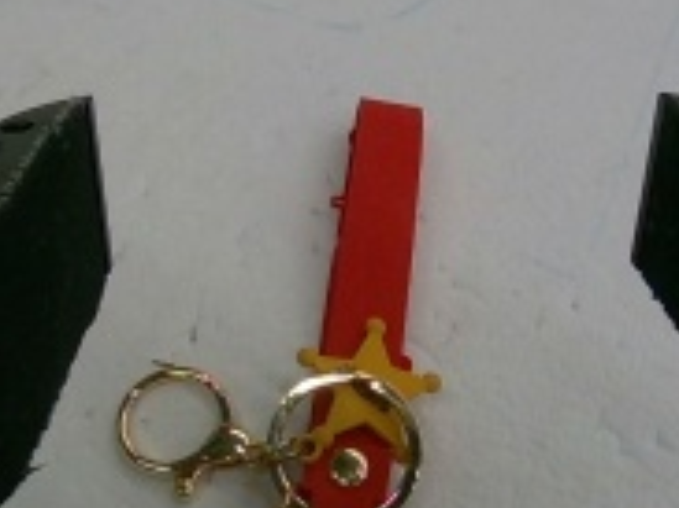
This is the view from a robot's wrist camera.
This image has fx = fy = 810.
the spot at pixel (547, 294) observed depth ... 19 centimeters
closer one (the spot at pixel (654, 483), the spot at pixel (469, 209)) ... the spot at pixel (654, 483)
farther item, the spot at pixel (50, 387) vs the spot at pixel (554, 172) ... the spot at pixel (554, 172)
